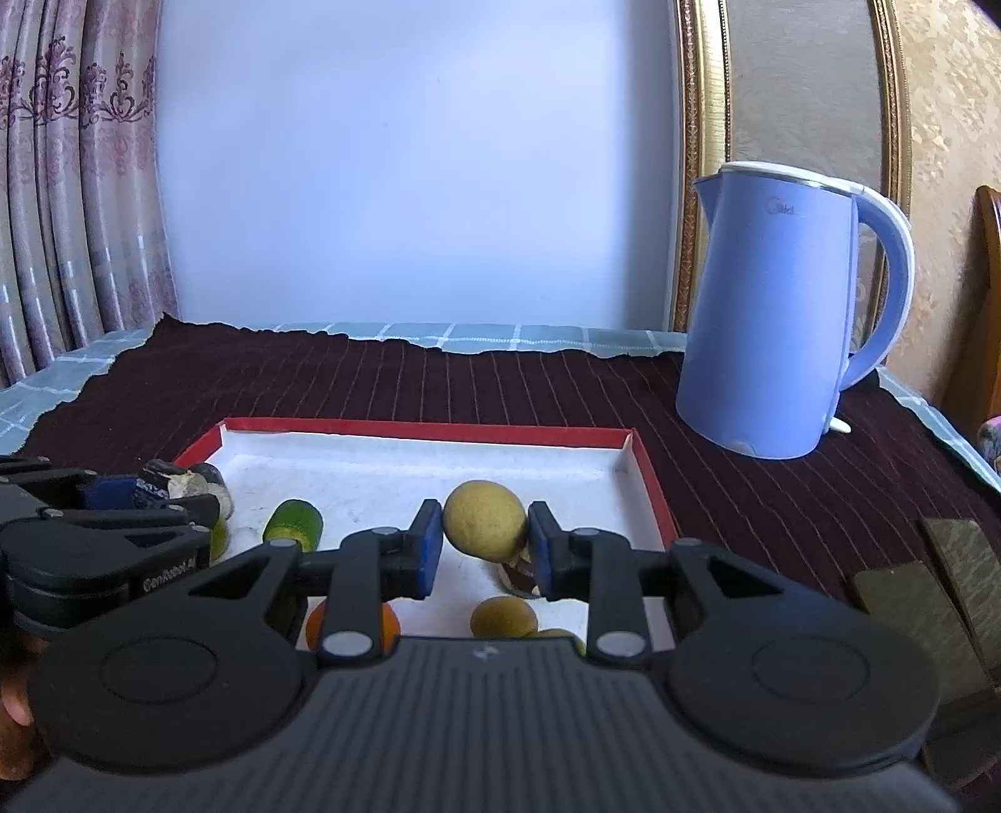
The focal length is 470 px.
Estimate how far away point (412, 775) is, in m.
0.035
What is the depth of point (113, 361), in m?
0.575
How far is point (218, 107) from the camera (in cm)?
80.5
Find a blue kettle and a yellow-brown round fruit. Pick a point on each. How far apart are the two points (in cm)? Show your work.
Blue kettle: at (766, 371), depth ≈ 32.0 cm
Yellow-brown round fruit: at (485, 520), depth ≈ 13.0 cm
Difference in the image plane ≈ 23.0 cm
Depth difference = 32.0 − 13.0 = 19.0 cm
Distance = √(difference in the image plane² + depth difference²) = √(23.0² + 19.0²) = 29.8 cm
